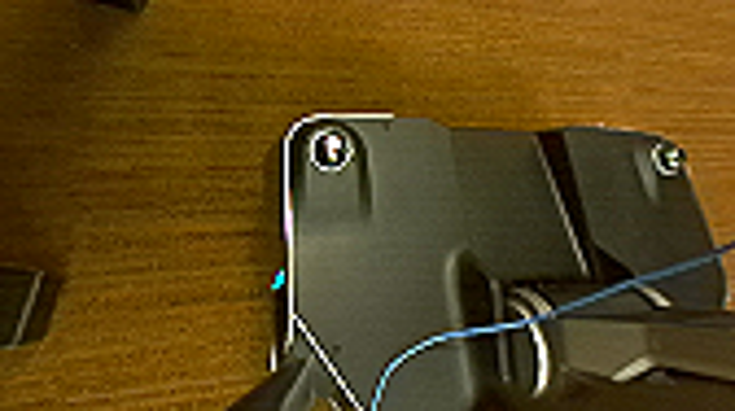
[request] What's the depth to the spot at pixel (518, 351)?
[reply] 40.6 cm
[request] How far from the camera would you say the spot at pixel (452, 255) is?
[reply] 48.3 cm
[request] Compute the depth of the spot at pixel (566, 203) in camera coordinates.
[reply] 58.9 cm
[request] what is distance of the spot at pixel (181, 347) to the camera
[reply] 66.9 cm
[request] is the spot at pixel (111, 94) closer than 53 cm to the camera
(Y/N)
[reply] N
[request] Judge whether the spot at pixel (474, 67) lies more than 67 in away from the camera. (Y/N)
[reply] N
